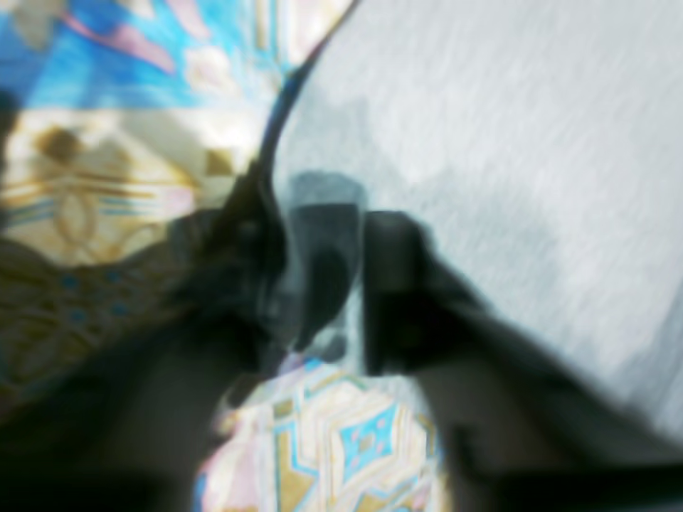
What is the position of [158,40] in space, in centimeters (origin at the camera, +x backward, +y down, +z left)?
(-8.1, -4.6, 3.9)

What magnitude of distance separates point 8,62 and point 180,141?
0.105 ft

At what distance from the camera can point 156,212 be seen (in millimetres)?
88

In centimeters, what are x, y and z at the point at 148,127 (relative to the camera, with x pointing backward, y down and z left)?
(-8.4, -2.8, 4.2)

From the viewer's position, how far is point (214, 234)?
9.0cm

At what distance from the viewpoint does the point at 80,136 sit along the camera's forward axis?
3.05 inches

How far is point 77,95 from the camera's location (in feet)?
0.25

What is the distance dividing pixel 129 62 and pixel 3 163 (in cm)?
3.1

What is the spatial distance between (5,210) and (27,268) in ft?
0.04

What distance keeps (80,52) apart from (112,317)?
5.4 centimetres

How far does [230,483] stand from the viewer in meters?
0.11

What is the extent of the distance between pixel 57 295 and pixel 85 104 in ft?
0.13

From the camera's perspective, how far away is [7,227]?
75 millimetres

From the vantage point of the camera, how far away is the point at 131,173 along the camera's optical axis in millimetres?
84

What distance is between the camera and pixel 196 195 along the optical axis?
9.1 cm

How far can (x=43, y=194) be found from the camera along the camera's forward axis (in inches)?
3.01

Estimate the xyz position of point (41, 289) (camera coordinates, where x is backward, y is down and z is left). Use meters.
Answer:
(-0.080, 0.007, 0.063)

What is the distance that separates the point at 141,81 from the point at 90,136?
0.052 feet
